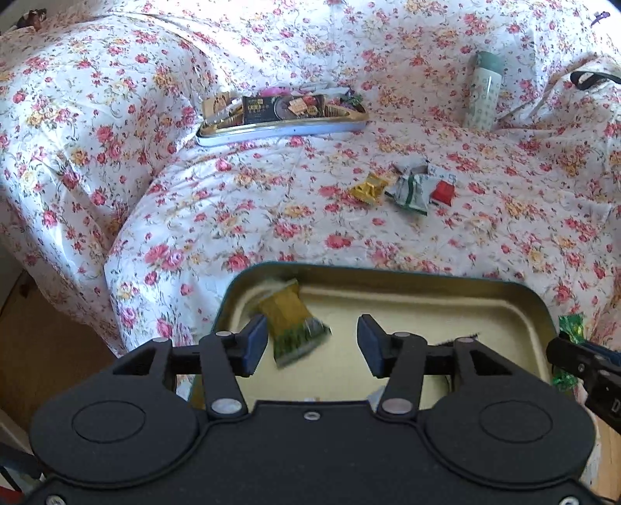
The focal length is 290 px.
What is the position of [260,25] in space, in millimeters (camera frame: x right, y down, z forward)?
(-103, -441, 428)

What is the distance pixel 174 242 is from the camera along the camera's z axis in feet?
0.979

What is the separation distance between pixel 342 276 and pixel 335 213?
9.7 centimetres

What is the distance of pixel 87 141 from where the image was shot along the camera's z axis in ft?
0.900

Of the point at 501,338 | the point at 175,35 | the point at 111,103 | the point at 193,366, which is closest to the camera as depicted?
the point at 193,366

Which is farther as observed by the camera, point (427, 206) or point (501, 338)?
point (427, 206)

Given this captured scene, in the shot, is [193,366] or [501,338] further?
[501,338]

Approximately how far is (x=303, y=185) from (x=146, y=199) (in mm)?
226

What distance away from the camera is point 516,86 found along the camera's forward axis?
43.1 centimetres

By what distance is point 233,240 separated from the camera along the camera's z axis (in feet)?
0.977

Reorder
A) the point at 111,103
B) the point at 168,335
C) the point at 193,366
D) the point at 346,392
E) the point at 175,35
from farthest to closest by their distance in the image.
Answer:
the point at 175,35
the point at 111,103
the point at 168,335
the point at 346,392
the point at 193,366

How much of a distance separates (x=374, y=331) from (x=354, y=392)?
0.403ft

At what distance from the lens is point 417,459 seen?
4.3cm

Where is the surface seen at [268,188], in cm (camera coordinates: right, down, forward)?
(-5.7, -8.2, 36.2)

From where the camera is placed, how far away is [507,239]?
29.0cm

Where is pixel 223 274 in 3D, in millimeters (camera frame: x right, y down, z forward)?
(-87, 21, 271)

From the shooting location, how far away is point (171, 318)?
262 mm

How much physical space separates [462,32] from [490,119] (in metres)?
0.197

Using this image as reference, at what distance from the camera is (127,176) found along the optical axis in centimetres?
36.9

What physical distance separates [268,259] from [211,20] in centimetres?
50.6

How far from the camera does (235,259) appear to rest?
28.2 cm

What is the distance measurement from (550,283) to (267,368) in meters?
0.310

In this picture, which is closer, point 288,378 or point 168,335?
point 288,378
